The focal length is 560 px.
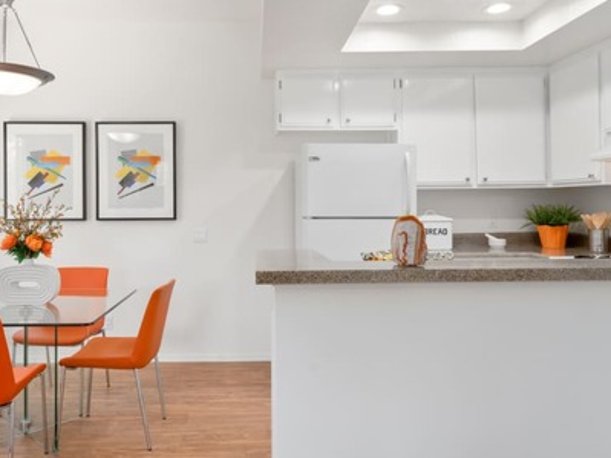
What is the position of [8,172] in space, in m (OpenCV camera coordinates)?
(-2.30, -0.44, 4.13)

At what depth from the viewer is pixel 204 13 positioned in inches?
160

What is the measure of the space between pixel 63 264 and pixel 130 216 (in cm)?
64

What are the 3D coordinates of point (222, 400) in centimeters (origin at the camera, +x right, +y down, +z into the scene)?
(-52, 106, 350)

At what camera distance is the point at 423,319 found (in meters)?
1.78

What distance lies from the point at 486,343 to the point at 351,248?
198cm

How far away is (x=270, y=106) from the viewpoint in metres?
4.35

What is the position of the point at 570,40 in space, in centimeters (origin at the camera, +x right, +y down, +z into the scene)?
(163, -117, 350)

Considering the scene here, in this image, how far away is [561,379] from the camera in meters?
1.82

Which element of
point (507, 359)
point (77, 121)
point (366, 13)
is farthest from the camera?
point (77, 121)

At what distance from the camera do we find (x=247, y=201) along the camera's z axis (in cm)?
437

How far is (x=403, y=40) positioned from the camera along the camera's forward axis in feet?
12.1

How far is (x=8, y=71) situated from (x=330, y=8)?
163 centimetres

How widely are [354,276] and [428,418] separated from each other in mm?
514

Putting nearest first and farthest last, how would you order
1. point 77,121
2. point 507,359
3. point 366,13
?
point 507,359, point 366,13, point 77,121

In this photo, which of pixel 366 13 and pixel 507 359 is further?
pixel 366 13

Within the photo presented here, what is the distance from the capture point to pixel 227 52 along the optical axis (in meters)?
4.28

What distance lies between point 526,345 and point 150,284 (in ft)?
10.3

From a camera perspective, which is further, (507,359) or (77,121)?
(77,121)

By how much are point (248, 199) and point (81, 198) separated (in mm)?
1294

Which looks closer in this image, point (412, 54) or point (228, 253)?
point (412, 54)

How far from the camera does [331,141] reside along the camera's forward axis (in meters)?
4.37

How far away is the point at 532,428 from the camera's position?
1.83m
